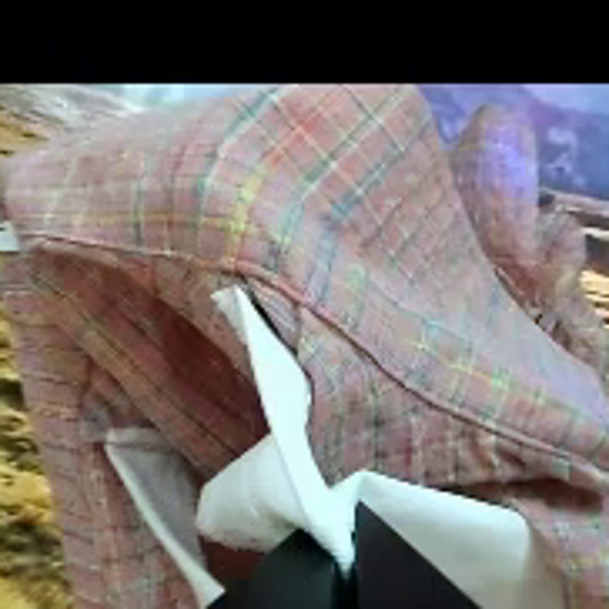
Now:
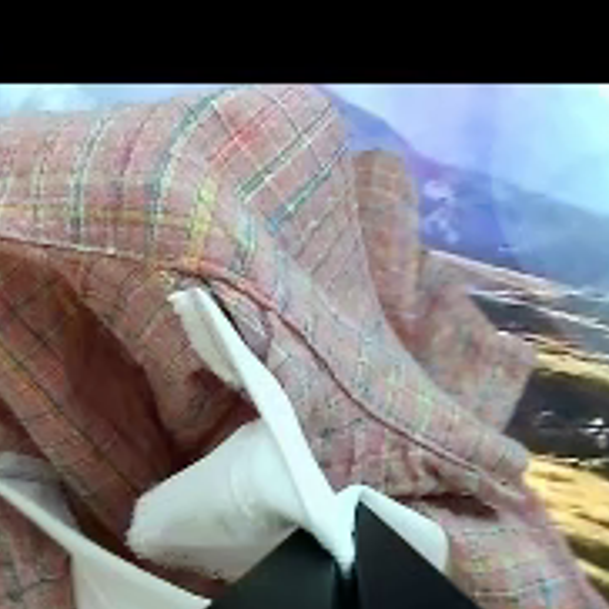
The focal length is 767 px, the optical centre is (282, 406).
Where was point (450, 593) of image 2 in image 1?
on the gripper
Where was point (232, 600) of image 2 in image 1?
on the gripper
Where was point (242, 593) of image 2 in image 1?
on the gripper
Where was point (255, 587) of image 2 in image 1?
on the gripper
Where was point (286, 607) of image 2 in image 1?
on the gripper
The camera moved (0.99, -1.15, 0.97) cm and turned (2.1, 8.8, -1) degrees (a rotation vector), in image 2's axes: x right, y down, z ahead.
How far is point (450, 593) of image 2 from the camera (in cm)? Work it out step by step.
In image 1: it moves with the camera, so can't triangulate
Depth by eye: about 12.1 cm
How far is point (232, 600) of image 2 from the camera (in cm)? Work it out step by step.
In image 1: it moves with the camera, so can't triangulate
Depth by eye: about 11.5 cm
